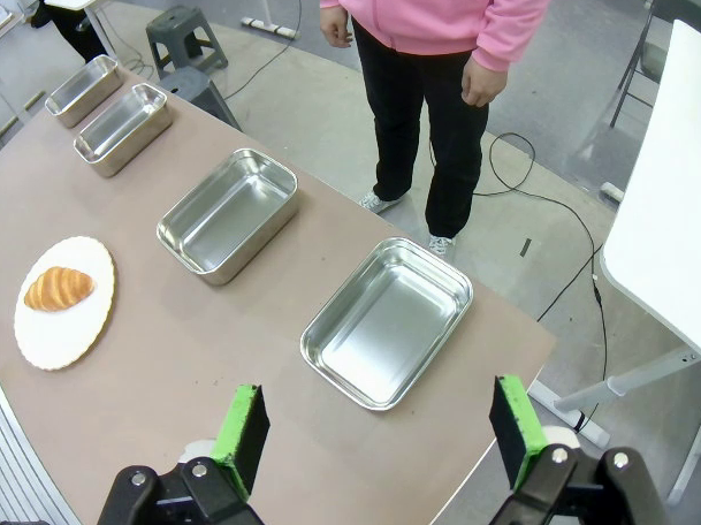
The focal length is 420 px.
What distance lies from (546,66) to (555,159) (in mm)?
768

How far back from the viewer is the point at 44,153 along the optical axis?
72.1cm

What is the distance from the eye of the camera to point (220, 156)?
0.645 metres

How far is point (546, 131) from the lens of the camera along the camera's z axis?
5.922 feet

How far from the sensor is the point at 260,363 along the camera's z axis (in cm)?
48.6

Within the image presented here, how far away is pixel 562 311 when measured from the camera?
139.5 centimetres

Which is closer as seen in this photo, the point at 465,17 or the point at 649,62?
the point at 465,17

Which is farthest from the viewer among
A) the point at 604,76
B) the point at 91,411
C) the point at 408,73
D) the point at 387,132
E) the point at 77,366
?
the point at 604,76

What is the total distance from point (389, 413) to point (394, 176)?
114.5 centimetres

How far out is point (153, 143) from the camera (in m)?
0.681

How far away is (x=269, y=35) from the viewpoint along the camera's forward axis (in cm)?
234.2

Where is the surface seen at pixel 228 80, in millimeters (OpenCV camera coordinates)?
(-704, -1054, 2170)

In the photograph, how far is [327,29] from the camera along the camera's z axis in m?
0.907

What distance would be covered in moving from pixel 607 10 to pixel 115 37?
3.955 m

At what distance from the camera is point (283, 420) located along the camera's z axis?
45.1 cm

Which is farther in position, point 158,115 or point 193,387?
point 158,115

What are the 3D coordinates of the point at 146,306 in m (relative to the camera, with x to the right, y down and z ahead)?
(-0.286, 0.060, 0.532)

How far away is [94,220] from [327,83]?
1.715 metres

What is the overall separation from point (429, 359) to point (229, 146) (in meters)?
0.469

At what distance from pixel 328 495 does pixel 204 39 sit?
108.52 inches

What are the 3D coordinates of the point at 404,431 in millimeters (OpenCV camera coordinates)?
(60, 189, 437)

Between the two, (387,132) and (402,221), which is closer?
(387,132)

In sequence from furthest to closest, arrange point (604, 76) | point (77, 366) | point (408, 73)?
point (604, 76), point (408, 73), point (77, 366)
